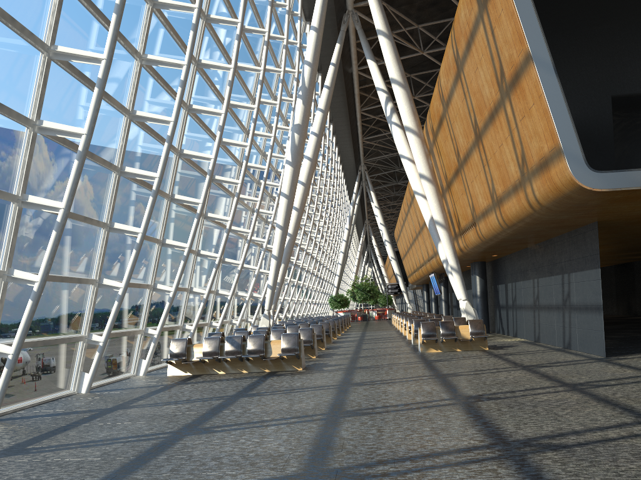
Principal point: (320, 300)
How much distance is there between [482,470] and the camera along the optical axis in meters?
4.57

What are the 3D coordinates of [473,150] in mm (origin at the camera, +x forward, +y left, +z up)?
(14046, -3895, 3795)

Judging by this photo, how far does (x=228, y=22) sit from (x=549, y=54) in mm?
7958

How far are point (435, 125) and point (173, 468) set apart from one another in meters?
15.3

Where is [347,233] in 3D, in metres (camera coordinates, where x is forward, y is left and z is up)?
(51.94, -2.56, 6.26)

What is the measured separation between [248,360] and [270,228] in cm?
943

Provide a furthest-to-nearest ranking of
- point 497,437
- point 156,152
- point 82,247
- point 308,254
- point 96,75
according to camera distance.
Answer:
point 308,254 → point 156,152 → point 82,247 → point 96,75 → point 497,437

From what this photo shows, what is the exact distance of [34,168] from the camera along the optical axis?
839 centimetres

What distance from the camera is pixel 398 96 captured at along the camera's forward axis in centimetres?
1886

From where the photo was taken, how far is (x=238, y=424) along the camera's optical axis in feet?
23.0

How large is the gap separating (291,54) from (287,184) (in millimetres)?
7050

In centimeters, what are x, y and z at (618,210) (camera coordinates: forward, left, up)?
(1082, -585, 176)

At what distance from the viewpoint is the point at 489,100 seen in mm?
11558

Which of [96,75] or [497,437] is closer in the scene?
[497,437]

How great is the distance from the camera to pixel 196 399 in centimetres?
921

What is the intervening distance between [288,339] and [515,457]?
27.9ft

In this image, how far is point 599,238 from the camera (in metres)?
16.0

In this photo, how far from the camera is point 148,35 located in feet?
35.5

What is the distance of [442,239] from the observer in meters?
19.8

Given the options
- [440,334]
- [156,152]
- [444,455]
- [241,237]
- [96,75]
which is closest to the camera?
[444,455]

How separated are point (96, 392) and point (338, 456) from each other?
23.5 ft

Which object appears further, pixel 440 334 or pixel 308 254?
pixel 308 254

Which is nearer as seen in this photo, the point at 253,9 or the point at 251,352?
the point at 251,352
